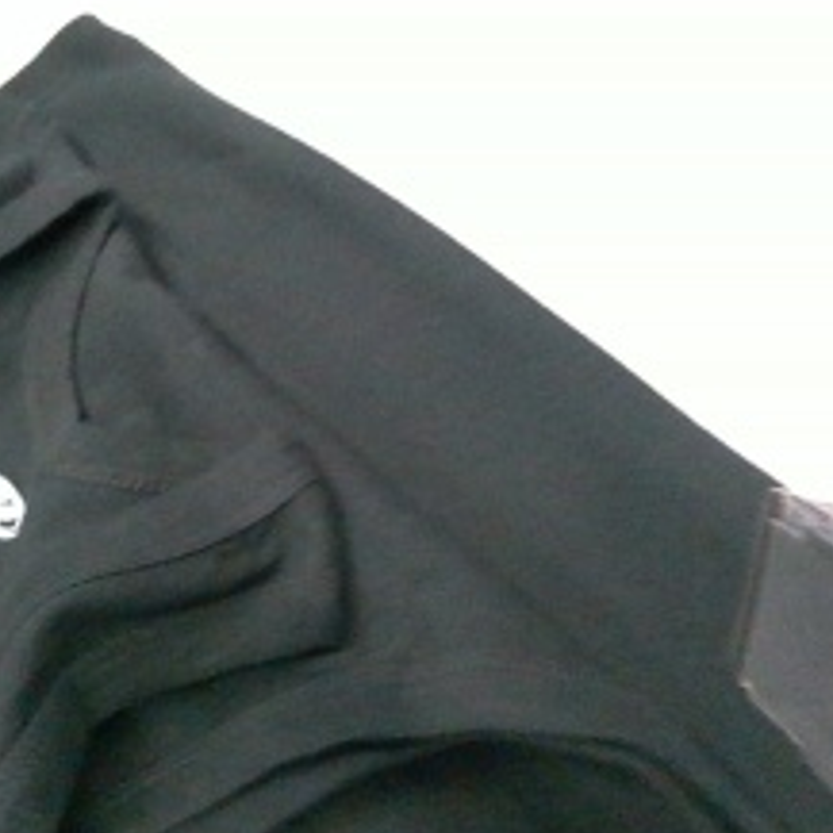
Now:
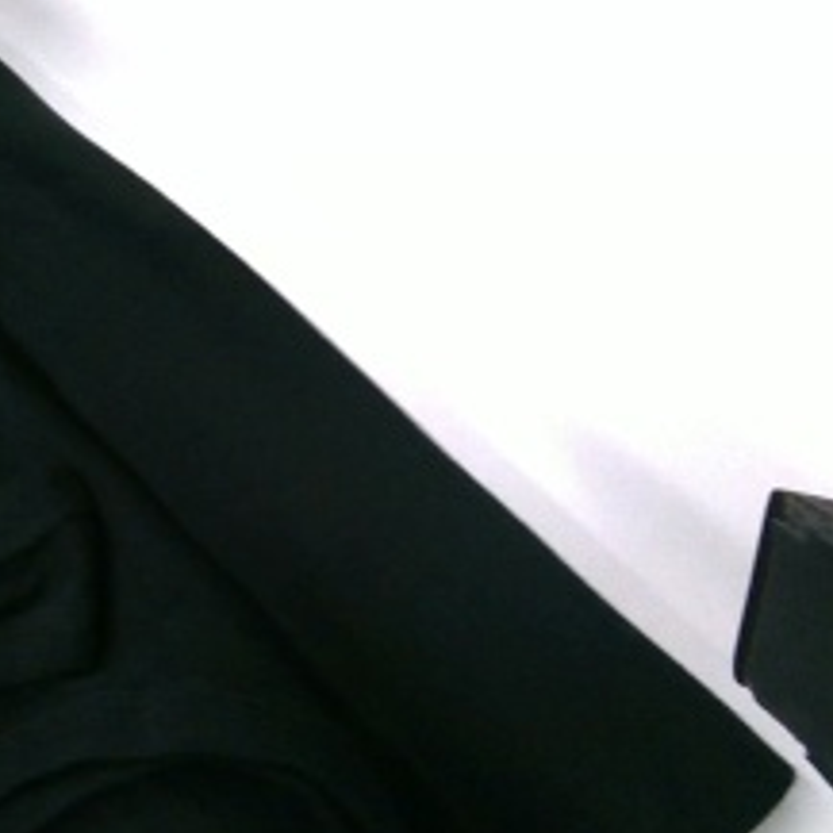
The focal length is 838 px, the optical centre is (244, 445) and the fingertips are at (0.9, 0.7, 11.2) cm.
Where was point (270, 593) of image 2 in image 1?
[525, 564]
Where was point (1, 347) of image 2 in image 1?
[195, 319]
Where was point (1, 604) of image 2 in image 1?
[243, 574]
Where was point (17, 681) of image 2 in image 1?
[263, 656]
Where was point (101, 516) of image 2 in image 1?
[331, 485]
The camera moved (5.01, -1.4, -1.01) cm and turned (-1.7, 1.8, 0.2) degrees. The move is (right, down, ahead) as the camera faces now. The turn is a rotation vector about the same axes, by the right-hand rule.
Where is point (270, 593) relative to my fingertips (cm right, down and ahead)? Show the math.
Same point in image 1: (525, 564)
Lens distortion: small
With the camera's turn undone = (525, 564) rotated by (1.7, -1.8, -0.2) degrees = (495, 537)
Disparity in x = 495 − 270 = 225 px
Pixels from centre = 495 − 244 = 251 px
Depth = (focal length × move right − pixels from centre × move ahead) / disparity = (838 × 5.01 − 251 × (-1.01)) / 225 = (4198.38 − (-253.51)) / 225 = 4451.89 / 225 = 19.8 cm
Right of the camera = (x − centre x) × depth / focal length = (270 − 244) × 19.8 / 838 = 0.6 cm
Down from the camera = (y − centre y) × depth / focal length = (593 − 445) × 19.8 / 838 = 3.5 cm
From the fingertips = (right, down, depth) − fingertips = (0.6, 3.5, 19.8) − (0.9, 0.7, 11.2) = (-0.3, 2.8, 8.6) cm
Would closing now pinch that exact spot? no
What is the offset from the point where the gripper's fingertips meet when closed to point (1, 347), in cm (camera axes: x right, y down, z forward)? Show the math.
Same point in image 1: (195, 319)
Lens distortion: small
With the camera's turn undone = (195, 319) rotated by (1.7, -1.8, -0.2) degrees = (168, 293)
Disparity in x = 168 − 1 = 167 px
Pixels from centre = 168 − 244 = -76 px
Depth = (focal length × move right − pixels from centre × move ahead) / disparity = (838 × 5.01 − (-76) × (-1.01)) / 167 = (4198.38 − 76.76) / 167 = 4121.62 / 167 = 24.7 cm
Right of the camera = (x − centre x) × depth / focal length = (1 − 244) × 24.7 / 838 = -7.2 cm
Down from the camera = (y − centre y) × depth / focal length = (347 − 445) × 24.7 / 838 = -2.9 cm
From the fingertips = (right, down, depth) − fingertips = (-7.2, -2.9, 24.7) − (0.9, 0.7, 11.2) = (-8.1, -3.6, 13.5) cm
Would closing now pinch that exact spot? no
